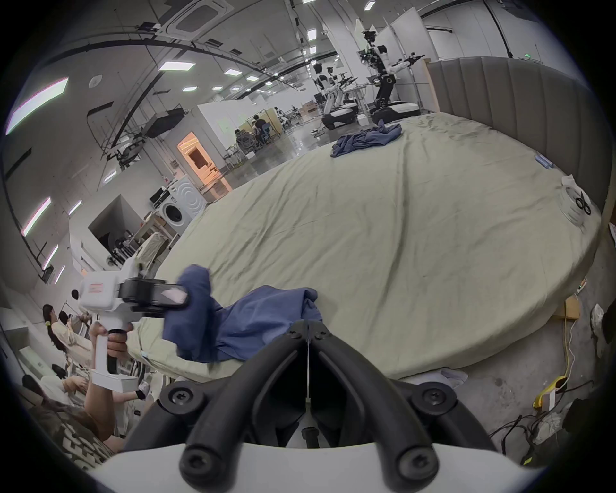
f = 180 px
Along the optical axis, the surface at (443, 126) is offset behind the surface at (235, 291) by 16.4 centimeters.
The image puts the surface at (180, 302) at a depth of 20.4 centimeters.
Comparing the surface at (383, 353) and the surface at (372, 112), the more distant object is the surface at (372, 112).
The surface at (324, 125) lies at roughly 375.4 centimeters from the camera.
